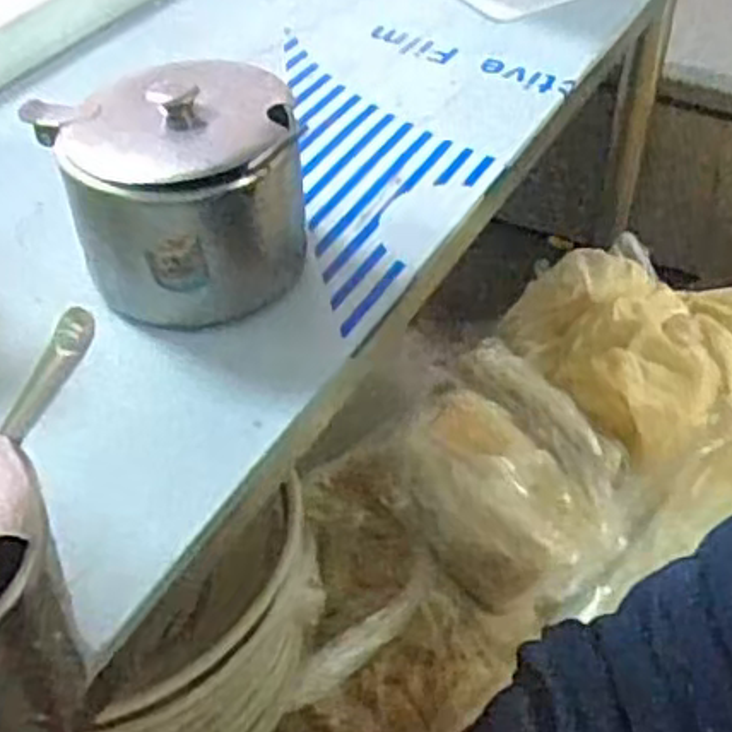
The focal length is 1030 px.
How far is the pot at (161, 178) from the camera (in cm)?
38.6
